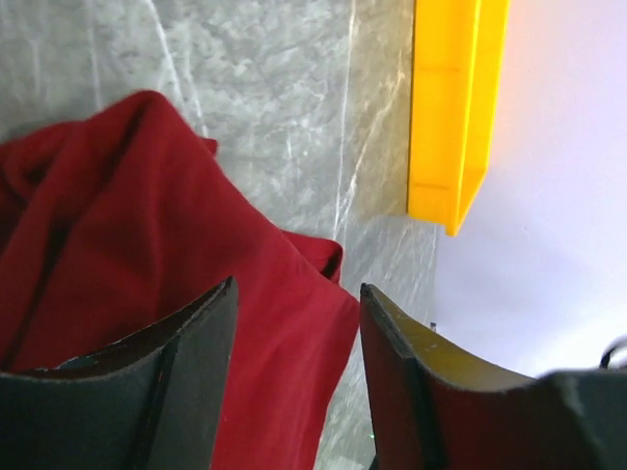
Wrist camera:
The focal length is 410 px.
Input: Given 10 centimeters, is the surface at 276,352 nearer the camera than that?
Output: no
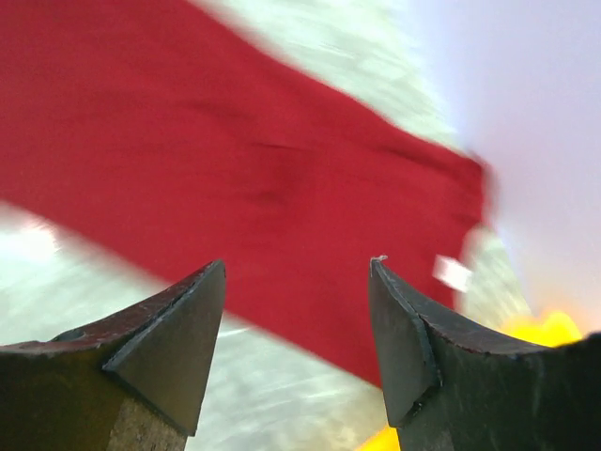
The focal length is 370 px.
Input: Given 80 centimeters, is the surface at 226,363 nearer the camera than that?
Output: yes
